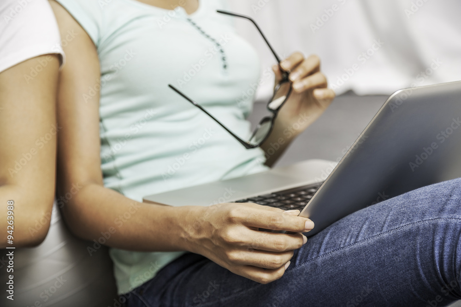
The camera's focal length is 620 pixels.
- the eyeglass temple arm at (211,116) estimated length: 130 millimetres.
